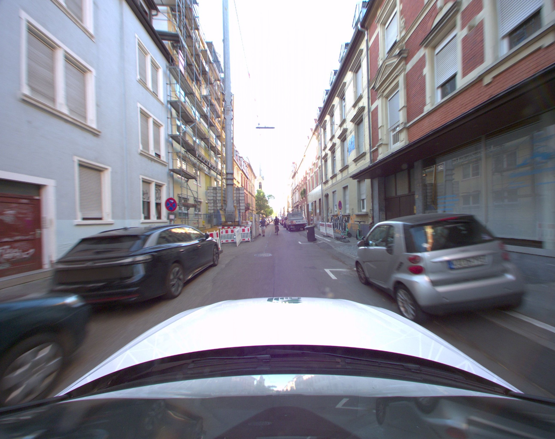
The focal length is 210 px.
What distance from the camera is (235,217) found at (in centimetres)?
1706

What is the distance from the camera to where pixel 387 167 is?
28.5ft

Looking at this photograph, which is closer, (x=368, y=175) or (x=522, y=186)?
(x=522, y=186)

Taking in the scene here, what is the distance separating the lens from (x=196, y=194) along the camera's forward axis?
56.8 feet

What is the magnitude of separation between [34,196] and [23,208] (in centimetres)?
41

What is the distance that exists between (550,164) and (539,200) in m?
0.73

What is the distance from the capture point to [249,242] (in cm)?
1368

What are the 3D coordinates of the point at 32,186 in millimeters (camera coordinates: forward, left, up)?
(5938, 7124, 890)

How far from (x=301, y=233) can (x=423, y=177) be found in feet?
46.9

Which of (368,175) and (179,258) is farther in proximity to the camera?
(368,175)

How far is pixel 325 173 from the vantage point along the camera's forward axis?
22.5m

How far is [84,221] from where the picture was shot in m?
7.11

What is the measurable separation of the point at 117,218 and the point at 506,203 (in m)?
13.0

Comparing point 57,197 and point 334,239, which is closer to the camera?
point 57,197

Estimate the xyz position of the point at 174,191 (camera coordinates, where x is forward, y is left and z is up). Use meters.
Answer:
(13.60, 7.00, 1.73)

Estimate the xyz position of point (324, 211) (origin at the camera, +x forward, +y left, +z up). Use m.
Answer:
(22.95, -4.79, 0.75)

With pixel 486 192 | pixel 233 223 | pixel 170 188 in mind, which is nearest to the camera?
pixel 486 192

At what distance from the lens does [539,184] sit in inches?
170

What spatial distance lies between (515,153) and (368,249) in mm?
4536

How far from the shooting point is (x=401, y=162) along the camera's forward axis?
793 centimetres

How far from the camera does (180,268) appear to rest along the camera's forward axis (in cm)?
465

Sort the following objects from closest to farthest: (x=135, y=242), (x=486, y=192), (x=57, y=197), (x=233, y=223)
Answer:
(x=135, y=242) < (x=486, y=192) < (x=57, y=197) < (x=233, y=223)

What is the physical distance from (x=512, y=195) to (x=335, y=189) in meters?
13.6
